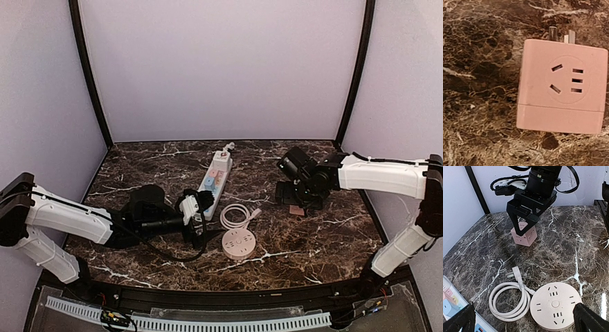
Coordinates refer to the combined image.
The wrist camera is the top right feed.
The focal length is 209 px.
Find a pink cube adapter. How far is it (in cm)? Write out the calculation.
Pixel: (563, 86)
Endpoints: (559, 131), (566, 43)
Size in the image = √((566 − 559)² + (131 − 43)²) = 88 px
Real size ≈ 5.7 cm
Distance from the camera = focal length × real size / size in the image = 209 × 5.7 / 88 = 13.5 cm
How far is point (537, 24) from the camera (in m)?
0.192
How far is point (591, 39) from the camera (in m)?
0.188
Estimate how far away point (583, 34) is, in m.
0.189
